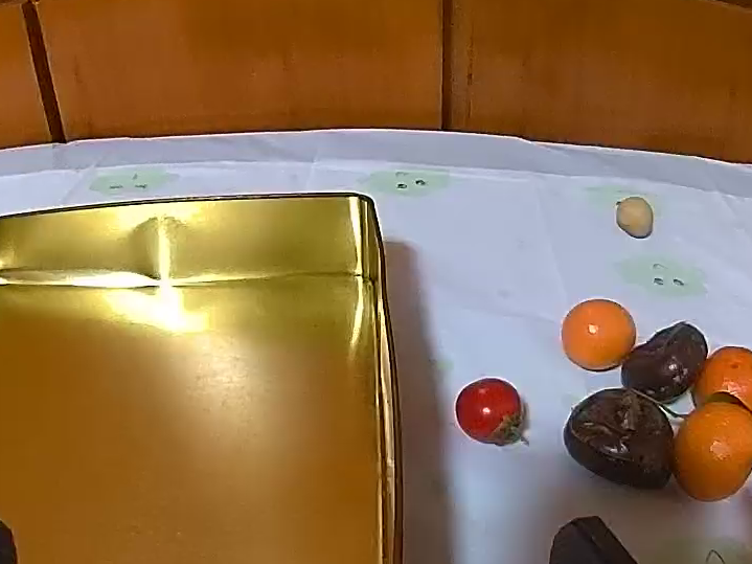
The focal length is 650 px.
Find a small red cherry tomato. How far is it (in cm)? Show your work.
Location: (486, 409)
Endpoints: (489, 378), (489, 443)
Size in the image = 443 - 378 = 65 px
Real size ≈ 2.7 cm
Distance = focal length * real size / size in the image = 650 * 2.7 / 65 = 27.0 cm
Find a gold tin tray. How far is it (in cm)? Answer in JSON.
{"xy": [161, 390], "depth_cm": 30.1}
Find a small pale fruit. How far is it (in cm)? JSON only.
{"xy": [632, 210], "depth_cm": 38.4}
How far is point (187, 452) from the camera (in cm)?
27.0
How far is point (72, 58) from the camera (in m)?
0.55
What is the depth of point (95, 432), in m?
0.28
